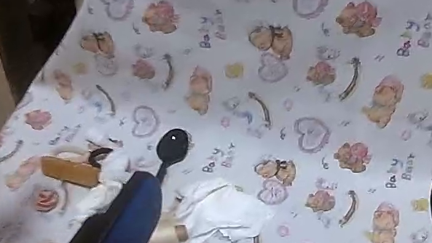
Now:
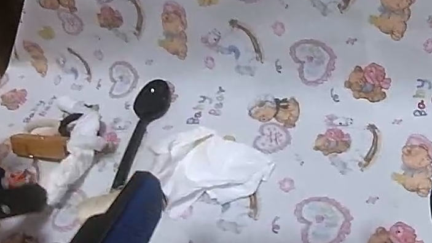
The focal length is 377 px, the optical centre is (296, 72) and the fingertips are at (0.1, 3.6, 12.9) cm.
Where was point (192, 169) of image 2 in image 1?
[210, 212]
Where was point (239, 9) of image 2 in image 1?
[259, 85]
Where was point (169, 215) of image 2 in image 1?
out of view
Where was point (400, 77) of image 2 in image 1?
[379, 155]
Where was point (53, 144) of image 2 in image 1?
[85, 173]
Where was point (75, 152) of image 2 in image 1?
[105, 183]
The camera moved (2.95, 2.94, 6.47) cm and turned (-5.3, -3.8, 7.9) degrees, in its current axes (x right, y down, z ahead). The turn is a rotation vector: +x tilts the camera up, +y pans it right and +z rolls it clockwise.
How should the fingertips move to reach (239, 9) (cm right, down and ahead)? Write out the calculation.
In image 1: (259, 85)
Lens distortion: small
Corrected for the turn = (259, 85) rotated by (5.3, 3.8, -7.9) degrees = (284, 53)
Parallax in x = 284 - 239 = 45 px
Pixels from centre = 284 - 296 = -12 px
Depth = (focal length * move right - pixels from centre * move ahead) / parallax = (377 * 2.95 - (-12) * 6.47) / 45 = (1112.15 - (-77.64)) / 45 = 1189.79 / 45 = 26.4 cm
Right of the camera = (x - centre x) * depth / focal length = (239 - 296) * 26.4 / 377 = -4.0 cm
Down from the camera = (y - centre y) * depth / focal length = (9 - 72) * 26.4 / 377 = -4.4 cm
Offset = (right, down, depth) - fingertips = (-4.0, -4.4, 26.4) - (0.1, 3.6, 12.9) = (-4.1, -8.0, 13.5) cm
Is that point where the fingertips would close? no
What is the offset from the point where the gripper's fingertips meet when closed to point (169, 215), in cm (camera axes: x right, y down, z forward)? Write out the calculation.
In image 1: out of view, so can't triangulate
Depth ~ 20.9 cm
Right of the camera ~ -7.7 cm
Down from the camera ~ 8.7 cm
Offset = (right, down, depth) - fingertips = (-7.7, 8.7, 20.9) - (0.1, 3.6, 12.9) = (-7.8, 5.1, 8.0) cm
Is that point where the fingertips would close? no
